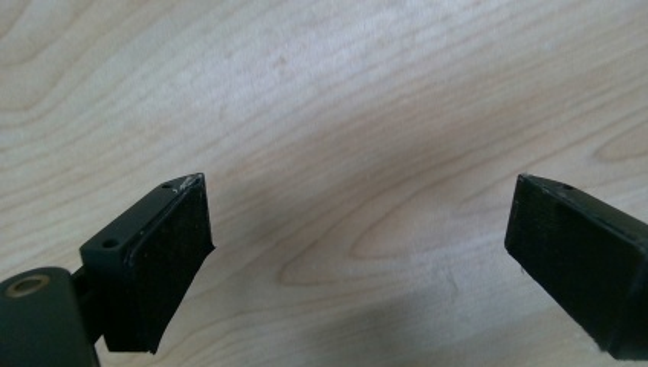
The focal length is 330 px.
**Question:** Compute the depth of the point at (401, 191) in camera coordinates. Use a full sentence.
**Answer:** The z-distance from the camera to the point at (401, 191) is 11.4 centimetres.

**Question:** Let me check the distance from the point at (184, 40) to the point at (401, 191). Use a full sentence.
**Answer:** The point at (401, 191) lies at a distance from the point at (184, 40) of about 8.9 centimetres.

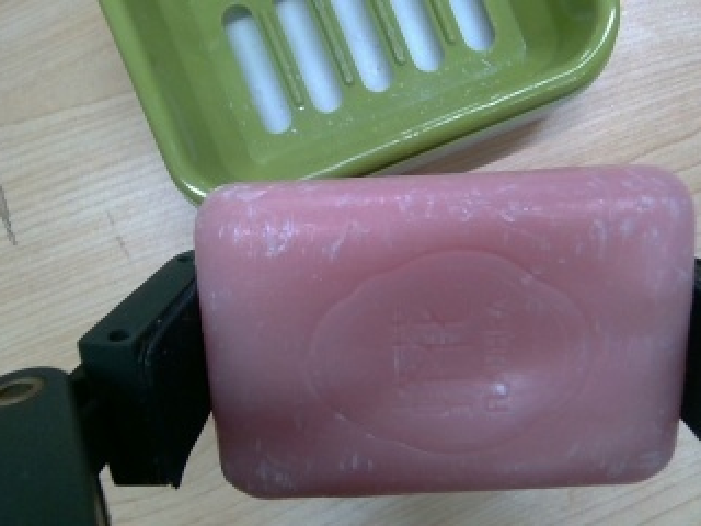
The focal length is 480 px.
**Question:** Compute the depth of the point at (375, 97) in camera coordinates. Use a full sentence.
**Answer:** The z-distance from the camera to the point at (375, 97) is 15.3 centimetres.

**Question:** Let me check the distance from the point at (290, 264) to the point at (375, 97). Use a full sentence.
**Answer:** The point at (375, 97) lies at a distance from the point at (290, 264) of about 9.9 centimetres.

